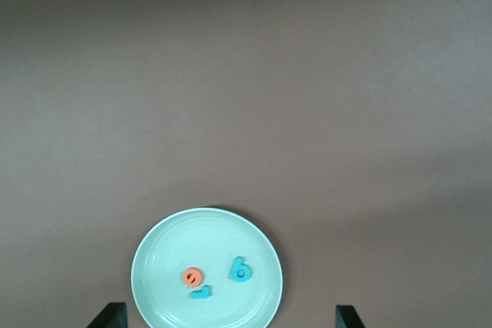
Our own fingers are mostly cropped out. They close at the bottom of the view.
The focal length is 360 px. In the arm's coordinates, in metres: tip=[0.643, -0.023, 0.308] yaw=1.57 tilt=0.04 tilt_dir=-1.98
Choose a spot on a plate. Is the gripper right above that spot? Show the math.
Plate: at (215, 315)
Where the gripper would land: (257, 205)
Error right in the image: about -0.061 m
Error up in the image: about -0.154 m
Image right, in the arm's axes = (cos(yaw), sin(yaw)) = (cos(1.57), sin(1.57)) = (0.001, 1.000)
Image up, in the arm's axes = (-sin(yaw), cos(yaw)) = (-1.000, 0.001)
Move = error right * image right + error up * image up = -0.061 * (0.001, 1.000) + (-0.154) * (-1.000, 0.001) = (0.154, -0.061) m
New position = tip + move = (0.643, -0.023) + (0.154, -0.061) = (0.797, -0.084) m
Distance to move = sqrt(0.154^2 + (-0.061)^2) = 0.166 m
Lined up (within 0.02 m)? 0.166 >= 0.02, so no
